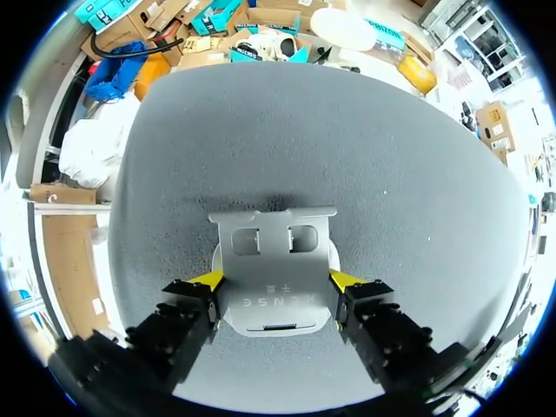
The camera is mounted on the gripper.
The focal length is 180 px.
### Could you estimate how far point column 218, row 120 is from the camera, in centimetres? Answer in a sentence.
Point column 218, row 120 appears at a camera distance of 11.0 centimeters.

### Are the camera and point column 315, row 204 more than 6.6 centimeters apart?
Yes

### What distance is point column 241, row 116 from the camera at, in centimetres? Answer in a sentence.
The z-distance from the camera to point column 241, row 116 is 11.1 centimeters.

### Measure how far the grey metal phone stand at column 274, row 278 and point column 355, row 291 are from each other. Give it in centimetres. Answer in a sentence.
The direct distance between the grey metal phone stand at column 274, row 278 and point column 355, row 291 works out to 4.3 centimeters.

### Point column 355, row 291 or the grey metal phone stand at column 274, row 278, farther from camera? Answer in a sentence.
Comparing the grey metal phone stand at column 274, row 278 and point column 355, row 291, the more distant object is the grey metal phone stand at column 274, row 278.

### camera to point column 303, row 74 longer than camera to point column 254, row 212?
Yes

